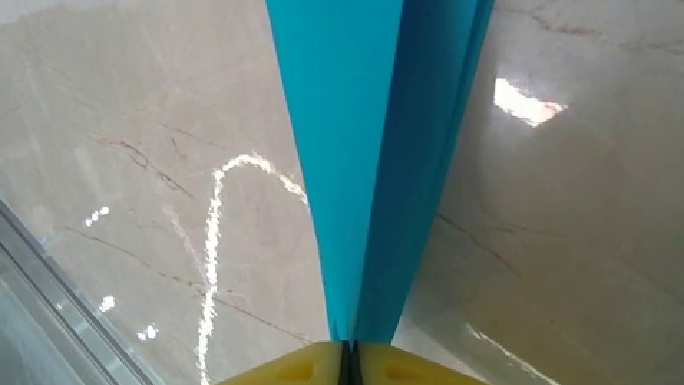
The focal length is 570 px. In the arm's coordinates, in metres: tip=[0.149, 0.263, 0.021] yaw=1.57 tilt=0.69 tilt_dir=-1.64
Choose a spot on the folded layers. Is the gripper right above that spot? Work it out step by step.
Folded layers: at (349, 27)
Spot straight below the gripper: (403, 322)
Error right in the image: about -0.008 m
Error up in the image: about 0.054 m
Image right, in the arm's axes = (cos(yaw), sin(yaw)) = (cos(1.57), sin(1.57)) = (0.001, 1.000)
Image up, in the arm's axes = (-sin(yaw), cos(yaw)) = (-1.000, 0.001)
Move = error right * image right + error up * image up = -0.008 * (0.001, 1.000) + 0.054 * (-1.000, 0.001) = (-0.054, -0.008) m
New position = tip + move = (0.149, 0.263) + (-0.054, -0.008) = (0.095, 0.255) m
Length of the move = sqrt((-0.054)^2 + (-0.008)^2) = 0.055 m
Lined up (within 0.02 m)? 0.055 >= 0.02, so no
